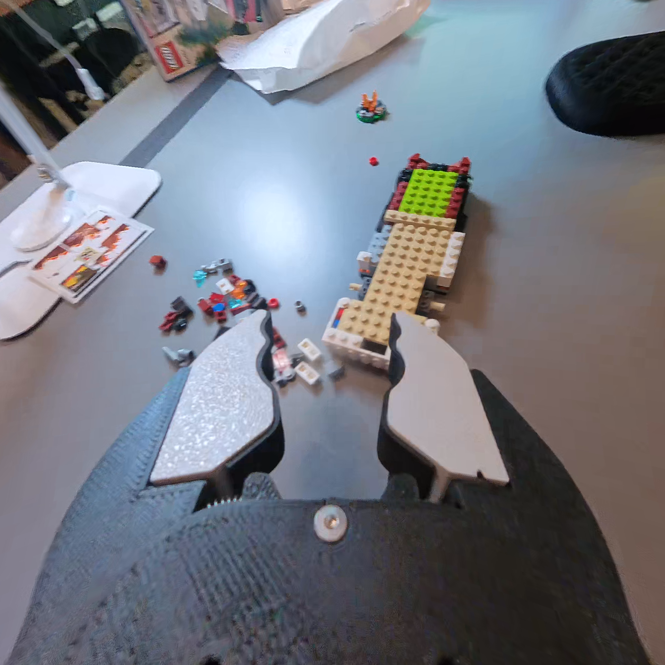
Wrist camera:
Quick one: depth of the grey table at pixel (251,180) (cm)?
29.2 cm
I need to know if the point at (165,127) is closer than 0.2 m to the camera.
no
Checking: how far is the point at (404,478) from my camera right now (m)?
0.060 m
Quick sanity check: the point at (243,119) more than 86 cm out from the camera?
no
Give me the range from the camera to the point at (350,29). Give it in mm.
343 mm
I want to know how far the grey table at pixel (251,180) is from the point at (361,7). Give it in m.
0.266 m
